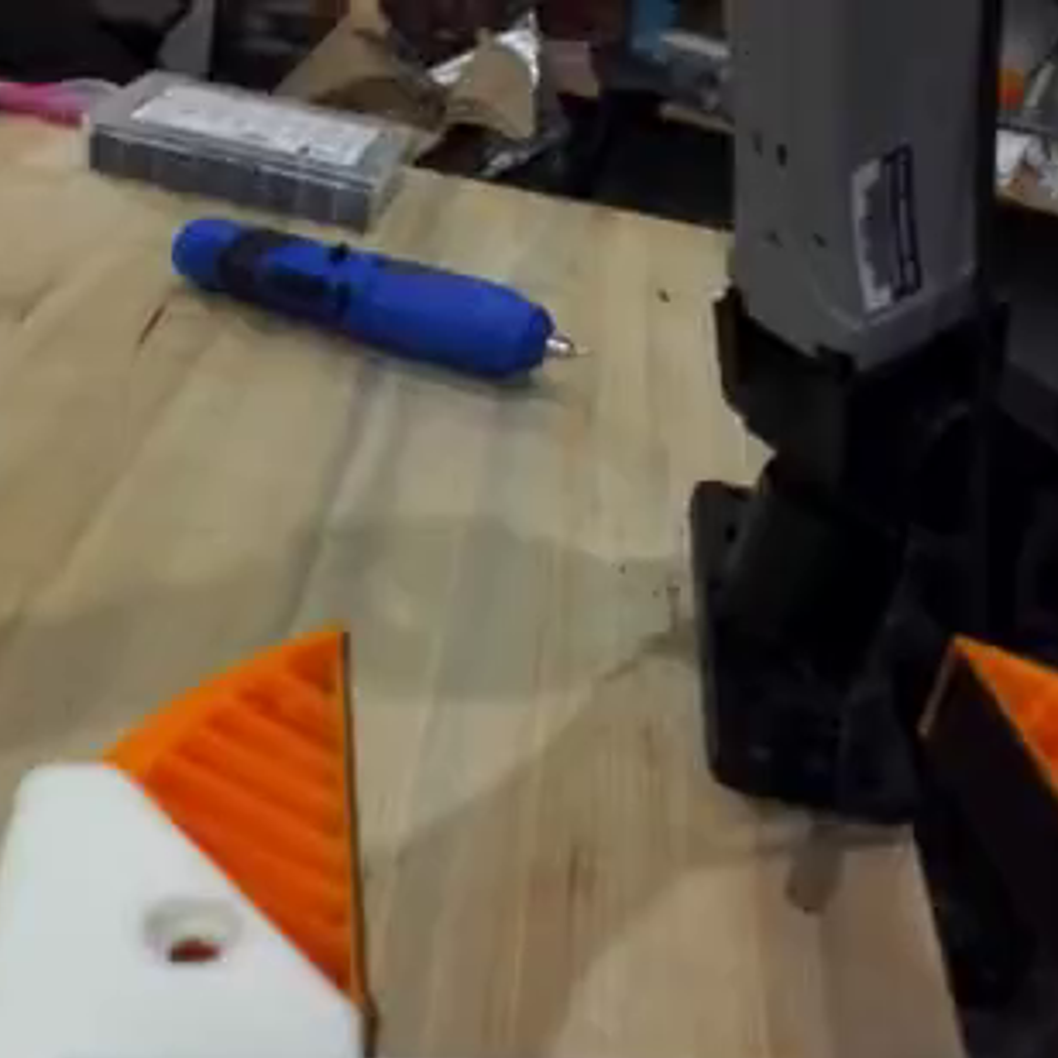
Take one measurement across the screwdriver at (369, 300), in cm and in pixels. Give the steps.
Physical size ≈ 4.5 cm
Edges: (359, 341), (382, 254)
Apparent size = √((382 - 359)² + (341 - 254)²) = 90 px
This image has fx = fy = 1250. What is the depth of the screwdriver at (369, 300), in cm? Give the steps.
Distance from the camera = focal length · physical size / apparent size = 1250 · 4.5 / 90 = 62.5 cm
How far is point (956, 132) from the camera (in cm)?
34.8
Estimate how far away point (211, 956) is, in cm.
13.3
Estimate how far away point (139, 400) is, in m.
0.58
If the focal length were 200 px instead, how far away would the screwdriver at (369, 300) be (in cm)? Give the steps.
Distance from the camera = focal length · physical size / apparent size = 200 · 4.5 / 90 = 10.0 cm
